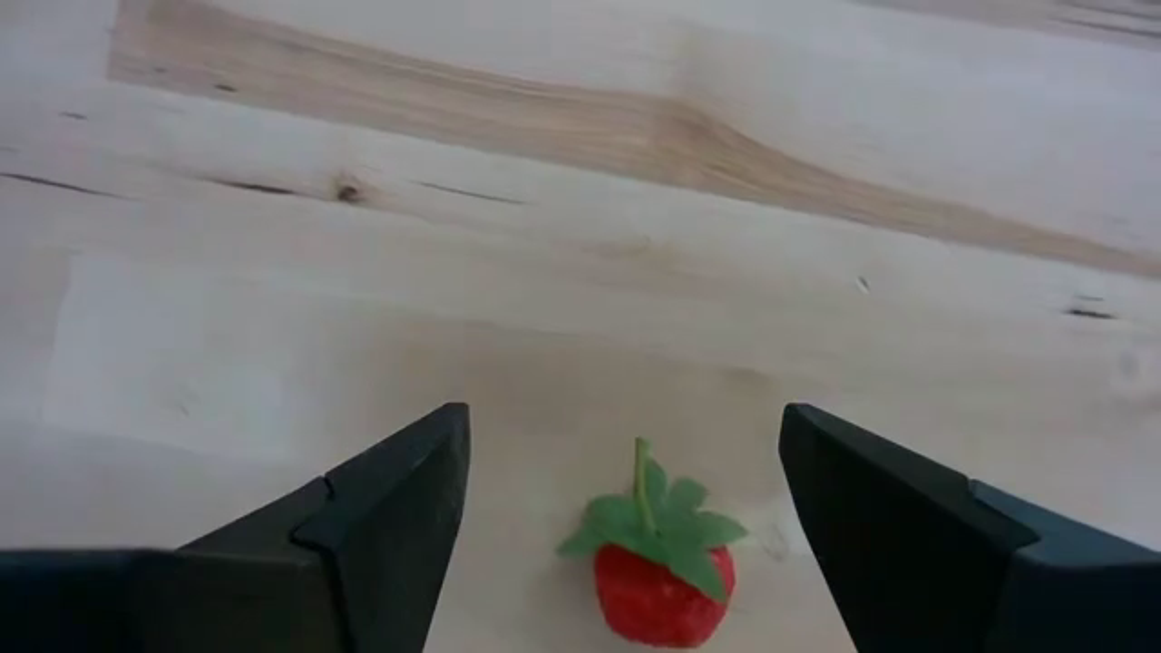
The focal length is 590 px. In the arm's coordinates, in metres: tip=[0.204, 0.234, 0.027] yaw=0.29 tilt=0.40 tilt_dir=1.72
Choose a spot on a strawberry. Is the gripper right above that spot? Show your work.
Strawberry: at (655, 537)
Spot straight below the gripper: (615, 414)
Error right in the image: about 0.007 m
Error up in the image: about -0.026 m
Image right, in the arm's axes = (cos(yaw), sin(yaw)) = (cos(0.29), sin(0.29)) = (0.958, 0.286)
Image up, in the arm's axes = (-sin(yaw), cos(yaw)) = (-0.286, 0.958)
Move = error right * image right + error up * image up = 0.007 * (0.958, 0.286) + (-0.026) * (-0.286, 0.958) = (0.014, -0.023) m
New position = tip + move = (0.204, 0.234) + (0.014, -0.023) = (0.218, 0.211) m
Length of the move = sqrt(0.014^2 + (-0.023)^2) = 0.027 m
Lined up (within 0.02 m)? 0.027 >= 0.02, so no
